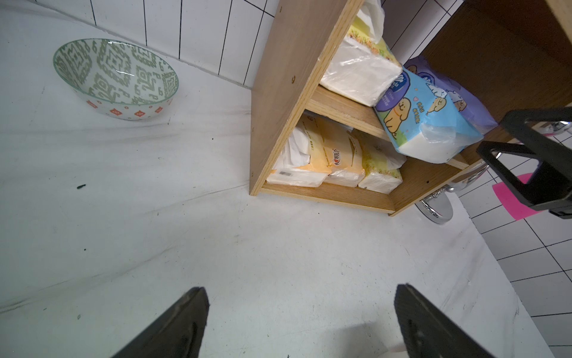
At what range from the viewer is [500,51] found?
30.7 centimetres

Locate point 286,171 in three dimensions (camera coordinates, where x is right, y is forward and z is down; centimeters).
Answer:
(-1.2, 28.7, -1.1)

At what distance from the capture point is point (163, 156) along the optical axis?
0.903 feet

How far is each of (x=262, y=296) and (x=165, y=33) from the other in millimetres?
469

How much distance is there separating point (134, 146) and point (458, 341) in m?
0.344

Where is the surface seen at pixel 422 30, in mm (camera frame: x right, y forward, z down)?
(277, 437, -305)

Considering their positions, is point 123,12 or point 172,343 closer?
point 172,343

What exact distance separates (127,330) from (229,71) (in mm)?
444

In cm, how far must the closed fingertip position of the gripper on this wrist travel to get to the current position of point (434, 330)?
5.4

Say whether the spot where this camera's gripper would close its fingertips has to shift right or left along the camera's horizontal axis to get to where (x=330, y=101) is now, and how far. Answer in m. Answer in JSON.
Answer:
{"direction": "right", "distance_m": 0.037}

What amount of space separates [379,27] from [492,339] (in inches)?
21.75

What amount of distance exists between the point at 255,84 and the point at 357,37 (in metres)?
0.271

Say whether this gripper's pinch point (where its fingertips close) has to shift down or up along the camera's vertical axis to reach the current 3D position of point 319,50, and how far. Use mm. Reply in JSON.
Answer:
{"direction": "up", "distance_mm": 152}

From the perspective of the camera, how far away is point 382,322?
294 millimetres

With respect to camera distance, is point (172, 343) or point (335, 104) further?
point (335, 104)

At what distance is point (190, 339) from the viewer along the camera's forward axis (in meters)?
0.083

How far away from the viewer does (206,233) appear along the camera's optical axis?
0.248 metres

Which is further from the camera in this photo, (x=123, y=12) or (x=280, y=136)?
(x=123, y=12)

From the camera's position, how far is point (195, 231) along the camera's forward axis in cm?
24.4

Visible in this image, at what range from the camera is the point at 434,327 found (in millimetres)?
67

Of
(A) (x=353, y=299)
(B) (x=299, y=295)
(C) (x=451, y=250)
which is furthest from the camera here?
(C) (x=451, y=250)

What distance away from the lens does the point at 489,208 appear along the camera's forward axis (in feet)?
2.147

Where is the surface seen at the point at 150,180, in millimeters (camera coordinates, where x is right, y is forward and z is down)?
(-183, 250, 0)

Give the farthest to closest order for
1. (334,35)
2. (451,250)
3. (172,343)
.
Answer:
(451,250) → (334,35) → (172,343)

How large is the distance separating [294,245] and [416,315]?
0.748 feet

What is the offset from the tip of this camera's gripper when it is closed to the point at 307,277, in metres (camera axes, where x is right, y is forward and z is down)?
(0.017, 0.184, 0.077)

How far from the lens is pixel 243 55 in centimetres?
42.8
